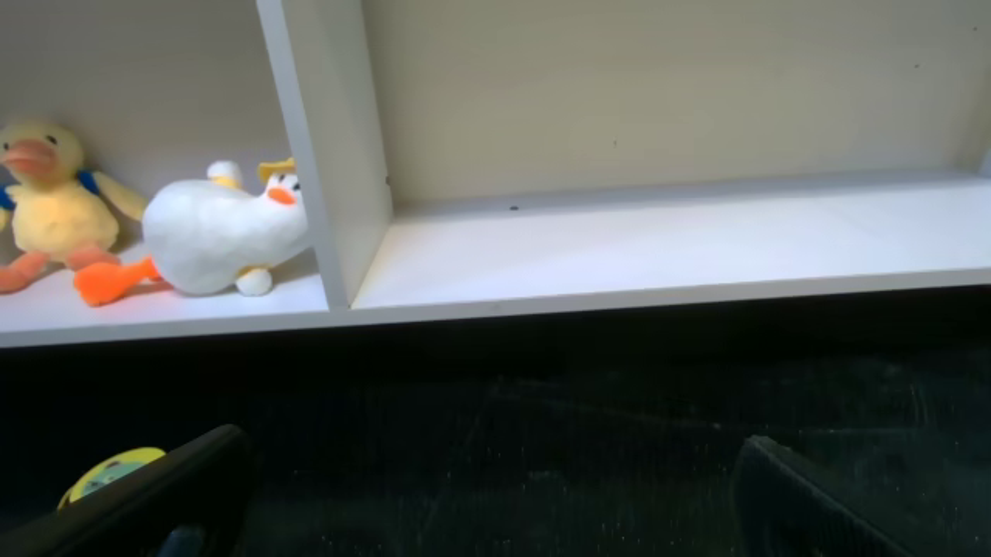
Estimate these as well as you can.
* **Euclidean distance to the yellow duck plush at (64,223) from fingertips:** 18 inches
